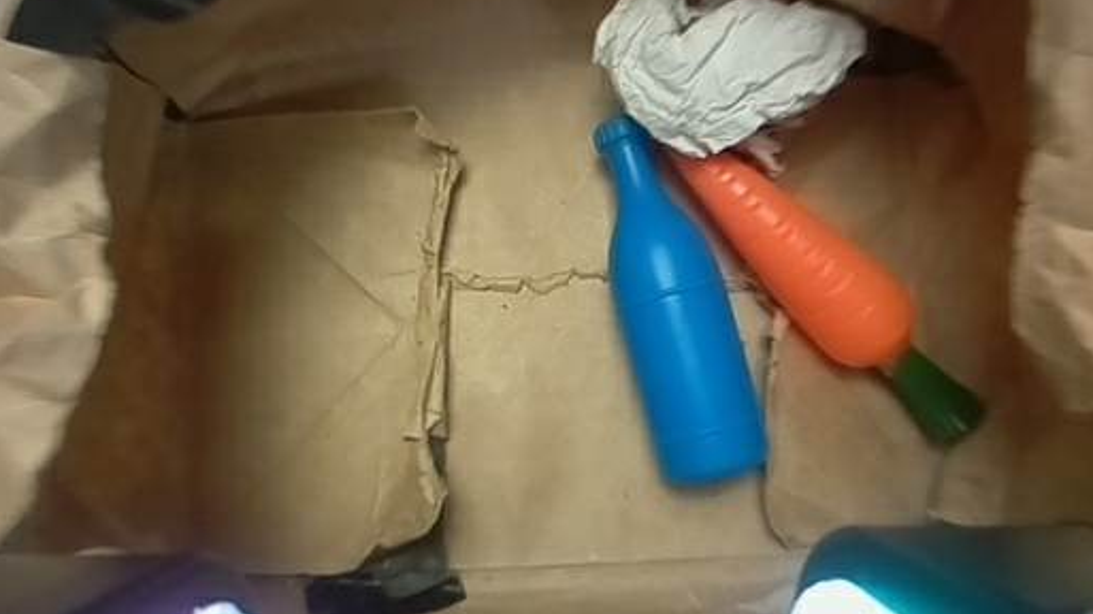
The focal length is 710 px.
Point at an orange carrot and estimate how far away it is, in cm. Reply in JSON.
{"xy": [804, 267], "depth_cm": 20.0}
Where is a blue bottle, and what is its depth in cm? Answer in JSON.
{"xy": [680, 344], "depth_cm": 19.9}
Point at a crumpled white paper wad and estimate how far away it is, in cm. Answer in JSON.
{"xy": [729, 52], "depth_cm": 18.0}
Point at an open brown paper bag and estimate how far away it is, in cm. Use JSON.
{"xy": [278, 382], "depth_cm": 23.1}
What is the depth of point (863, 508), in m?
0.213
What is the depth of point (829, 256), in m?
0.198
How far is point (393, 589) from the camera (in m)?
0.217
